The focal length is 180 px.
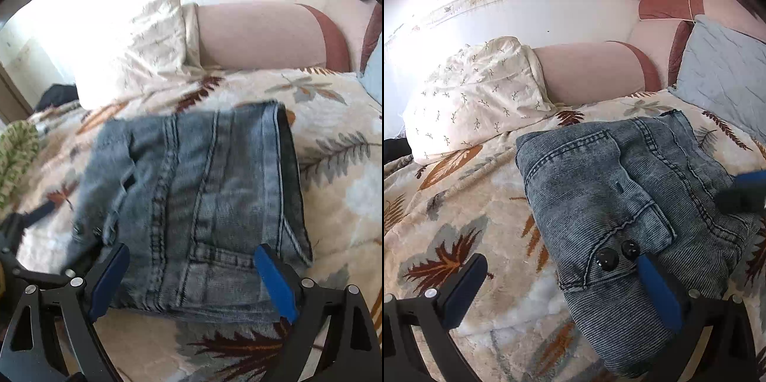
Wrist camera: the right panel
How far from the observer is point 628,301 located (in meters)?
0.09

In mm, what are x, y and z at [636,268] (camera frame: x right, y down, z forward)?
(39, 47, 100)

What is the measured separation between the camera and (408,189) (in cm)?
28.0

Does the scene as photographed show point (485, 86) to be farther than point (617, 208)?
Yes

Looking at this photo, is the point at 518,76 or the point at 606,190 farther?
the point at 518,76

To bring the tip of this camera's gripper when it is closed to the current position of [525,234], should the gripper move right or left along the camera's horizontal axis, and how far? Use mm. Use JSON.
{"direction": "left", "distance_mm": 40}

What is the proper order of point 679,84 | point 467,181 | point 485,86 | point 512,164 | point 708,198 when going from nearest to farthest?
point 708,198, point 467,181, point 512,164, point 485,86, point 679,84

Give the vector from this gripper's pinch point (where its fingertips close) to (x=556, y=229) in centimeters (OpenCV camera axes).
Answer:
(-0.3, -1.5, 0.0)

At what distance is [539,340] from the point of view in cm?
9.6

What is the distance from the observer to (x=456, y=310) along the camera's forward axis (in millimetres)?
56

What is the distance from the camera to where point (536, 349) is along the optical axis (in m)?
0.09

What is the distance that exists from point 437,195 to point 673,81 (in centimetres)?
79.6

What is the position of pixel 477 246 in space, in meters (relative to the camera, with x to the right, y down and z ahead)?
(-0.105, 0.059, 0.168)

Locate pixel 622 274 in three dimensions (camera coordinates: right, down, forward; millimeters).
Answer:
(30, 50, 99)

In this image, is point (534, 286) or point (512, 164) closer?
point (534, 286)

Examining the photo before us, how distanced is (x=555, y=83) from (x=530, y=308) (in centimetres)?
50.8

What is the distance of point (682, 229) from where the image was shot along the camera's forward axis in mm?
112

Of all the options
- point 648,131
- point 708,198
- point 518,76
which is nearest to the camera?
point 708,198

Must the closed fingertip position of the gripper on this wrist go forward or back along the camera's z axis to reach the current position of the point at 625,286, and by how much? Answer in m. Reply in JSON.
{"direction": "back", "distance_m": 0.032}

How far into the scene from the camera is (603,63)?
1.505 feet

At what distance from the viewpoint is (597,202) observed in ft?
0.43

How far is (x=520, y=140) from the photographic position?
191mm

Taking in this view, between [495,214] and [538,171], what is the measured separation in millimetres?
90

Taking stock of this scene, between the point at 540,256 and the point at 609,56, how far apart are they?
0.60 metres

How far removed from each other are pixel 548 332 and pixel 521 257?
76 millimetres

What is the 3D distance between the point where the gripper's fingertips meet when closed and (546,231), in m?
0.02
